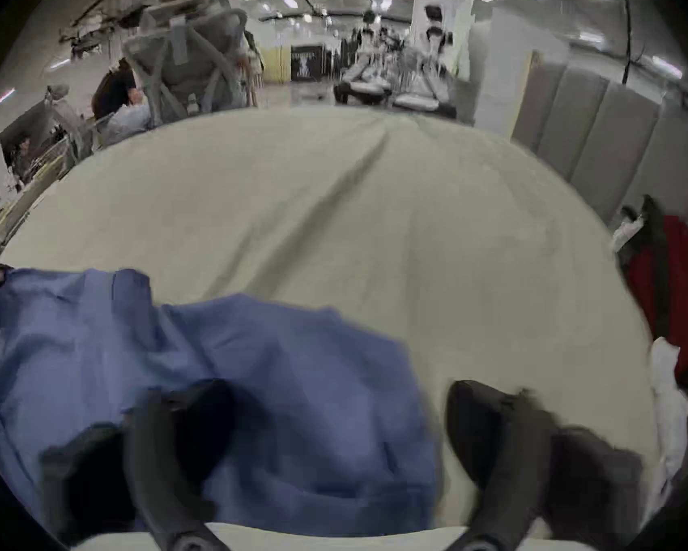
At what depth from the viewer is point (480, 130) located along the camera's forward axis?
1.792 ft

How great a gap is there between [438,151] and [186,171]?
39.5 centimetres

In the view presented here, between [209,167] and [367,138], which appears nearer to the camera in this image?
[209,167]

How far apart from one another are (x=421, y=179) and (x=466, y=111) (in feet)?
9.745

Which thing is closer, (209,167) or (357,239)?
(357,239)

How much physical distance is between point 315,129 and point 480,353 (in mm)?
422

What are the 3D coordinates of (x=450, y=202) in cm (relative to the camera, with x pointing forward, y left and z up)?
(22.3, -11.4, 7.8)

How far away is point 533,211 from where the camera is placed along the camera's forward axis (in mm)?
241

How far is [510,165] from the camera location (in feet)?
1.167

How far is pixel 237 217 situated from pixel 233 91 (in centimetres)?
111.9

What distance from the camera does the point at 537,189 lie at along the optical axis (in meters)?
0.298

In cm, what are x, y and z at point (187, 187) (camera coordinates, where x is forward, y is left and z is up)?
(22.4, 18.9, 10.7)

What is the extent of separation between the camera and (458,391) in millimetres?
76

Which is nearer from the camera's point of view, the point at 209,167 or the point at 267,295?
the point at 267,295

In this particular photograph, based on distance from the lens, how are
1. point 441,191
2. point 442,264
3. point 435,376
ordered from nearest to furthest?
point 435,376
point 442,264
point 441,191

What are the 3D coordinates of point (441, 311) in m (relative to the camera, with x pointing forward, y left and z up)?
(0.137, -0.062, -0.023)

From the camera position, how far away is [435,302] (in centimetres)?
14.1

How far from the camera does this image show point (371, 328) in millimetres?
128

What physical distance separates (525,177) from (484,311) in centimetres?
37.7

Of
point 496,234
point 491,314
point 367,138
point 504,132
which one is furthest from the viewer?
point 504,132

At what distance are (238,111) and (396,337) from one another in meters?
0.729

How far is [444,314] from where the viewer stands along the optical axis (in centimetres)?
13.6

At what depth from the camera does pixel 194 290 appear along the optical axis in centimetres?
13.5
